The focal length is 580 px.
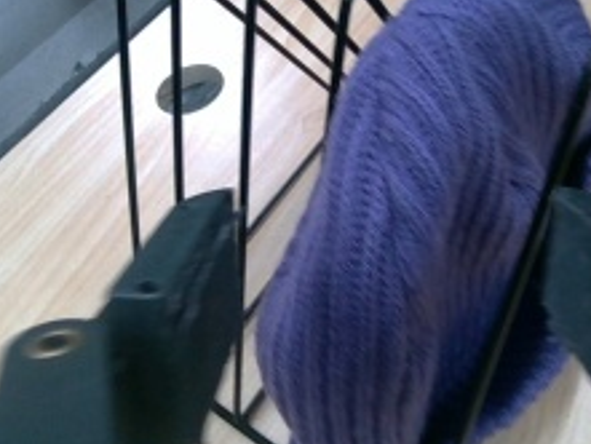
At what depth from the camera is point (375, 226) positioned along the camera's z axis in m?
0.121

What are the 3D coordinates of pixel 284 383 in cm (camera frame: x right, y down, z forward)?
(-0.2, 3.9, 14.1)

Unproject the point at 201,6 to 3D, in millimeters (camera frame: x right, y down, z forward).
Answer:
(-74, -172, 462)

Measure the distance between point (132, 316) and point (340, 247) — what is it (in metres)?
0.059

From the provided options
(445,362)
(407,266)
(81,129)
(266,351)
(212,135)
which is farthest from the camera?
(81,129)

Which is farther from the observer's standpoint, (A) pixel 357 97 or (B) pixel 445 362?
(B) pixel 445 362

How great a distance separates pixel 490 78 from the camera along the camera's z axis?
13.0 cm

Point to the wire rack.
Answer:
(177, 49)

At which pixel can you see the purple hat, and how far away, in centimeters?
(434, 209), 12.1 centimeters

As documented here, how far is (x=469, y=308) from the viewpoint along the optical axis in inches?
6.42

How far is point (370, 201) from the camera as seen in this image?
121mm

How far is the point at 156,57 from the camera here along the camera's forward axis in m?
0.437

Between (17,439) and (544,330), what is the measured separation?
21.1 cm

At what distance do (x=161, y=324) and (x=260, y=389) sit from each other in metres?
0.218

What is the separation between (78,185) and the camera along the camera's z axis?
38.1 centimetres

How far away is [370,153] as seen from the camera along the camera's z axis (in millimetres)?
122

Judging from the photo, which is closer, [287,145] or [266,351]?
[266,351]

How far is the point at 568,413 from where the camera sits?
242 millimetres

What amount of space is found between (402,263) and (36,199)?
1.058 ft
